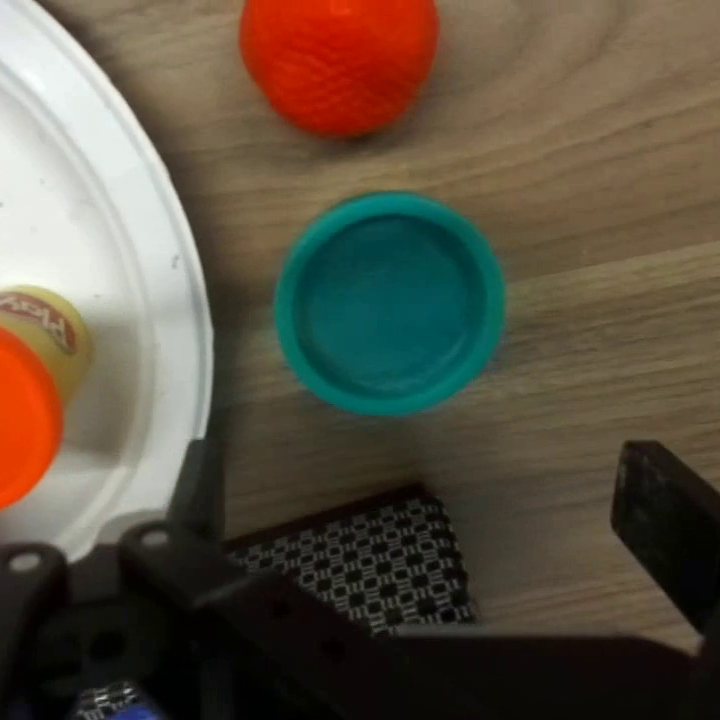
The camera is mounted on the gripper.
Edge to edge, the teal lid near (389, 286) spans 0.05m.
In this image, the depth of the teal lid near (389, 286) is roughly 0.17m.
